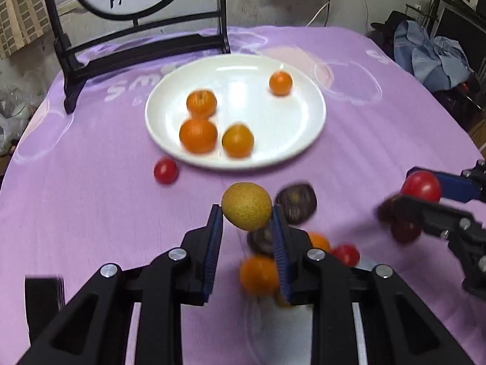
[request] Quick check: width of the red cherry tomato at (166, 171)?
[reply] 2.9 centimetres
[request] Find the depth of the white oval plate at (284, 125).
[reply] 31.3 centimetres
[request] So how far is the red cherry tomato at (166, 171) from the white oval plate at (284, 125)?
[reply] 17.1 centimetres
[request] What distance separates the red cherry tomato at (166, 171) from the camera?
[reply] 24.4 centimetres
